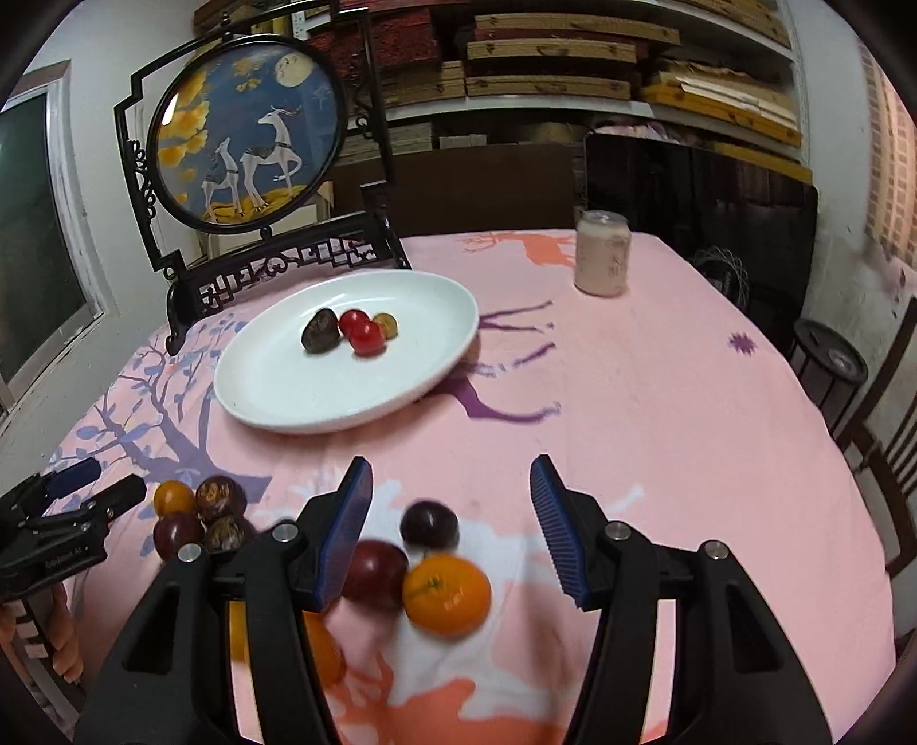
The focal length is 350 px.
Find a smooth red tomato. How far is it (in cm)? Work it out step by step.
Pixel: (367, 340)
Endpoints: (358, 321), (374, 354)
Apparent span = √((374 - 358)² + (354 - 321)²) = 37 px
Actual span ≈ 3.3 cm
Depth = focal length × actual span / apparent span = 350 × 3.3 / 37 = 31.2 cm
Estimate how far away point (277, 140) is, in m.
0.363
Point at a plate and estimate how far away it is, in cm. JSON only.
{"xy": [275, 386], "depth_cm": 29.7}
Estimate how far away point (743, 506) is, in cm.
15.3
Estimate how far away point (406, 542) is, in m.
0.171
